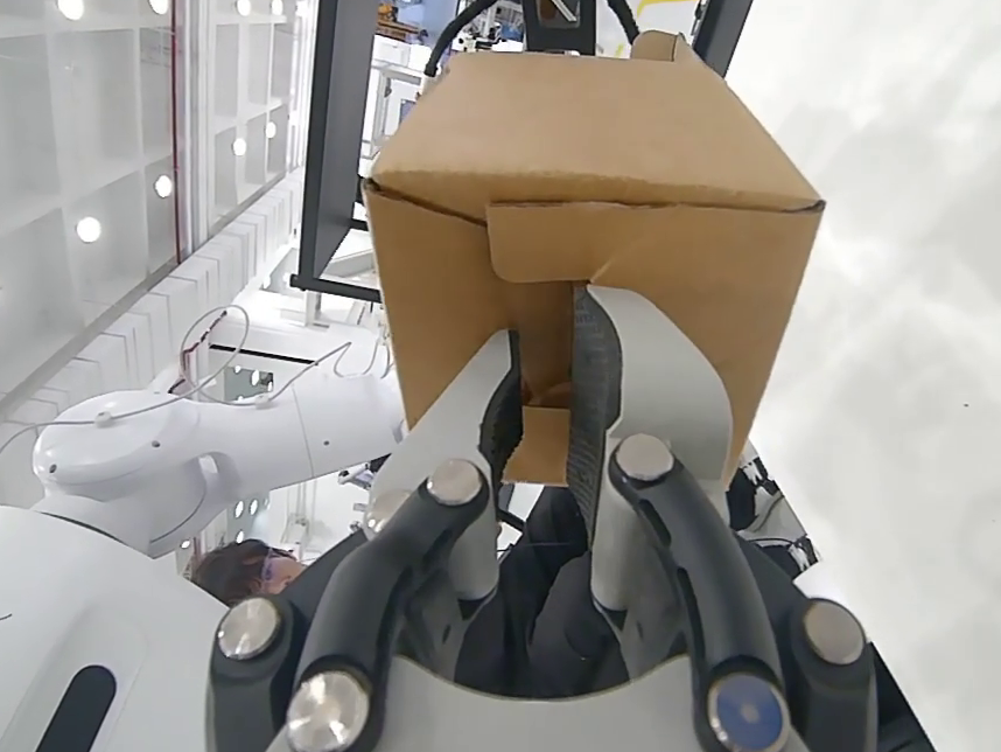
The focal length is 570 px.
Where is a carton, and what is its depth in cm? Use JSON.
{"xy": [531, 178], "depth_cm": 11.5}
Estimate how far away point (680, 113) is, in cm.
14.0
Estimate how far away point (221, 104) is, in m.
4.661
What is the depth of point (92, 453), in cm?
41.4
